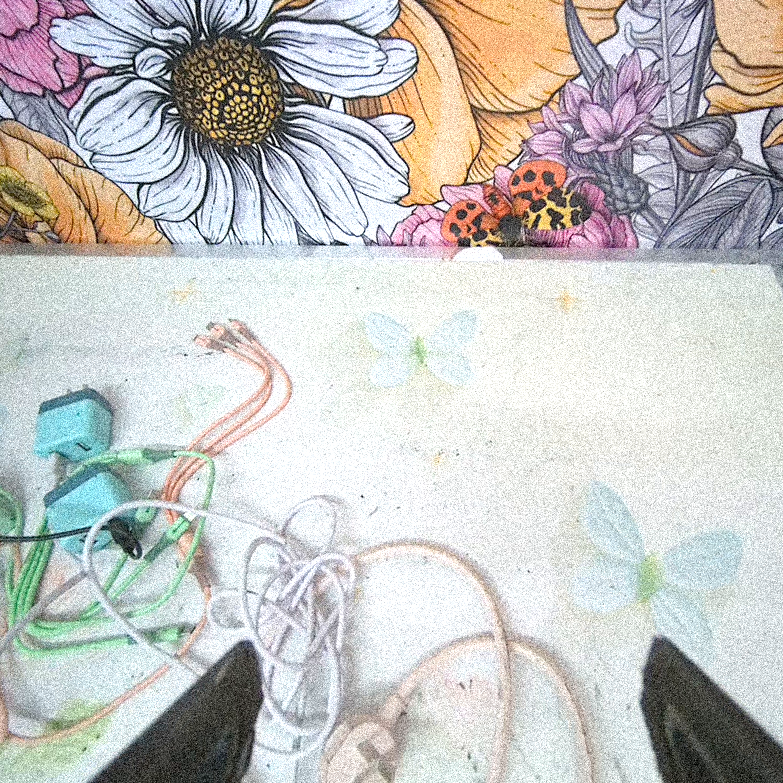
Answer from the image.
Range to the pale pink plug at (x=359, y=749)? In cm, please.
~21.8 centimetres.
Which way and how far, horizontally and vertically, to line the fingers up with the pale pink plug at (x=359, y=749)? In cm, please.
4.4 centimetres left and 14.9 centimetres down.
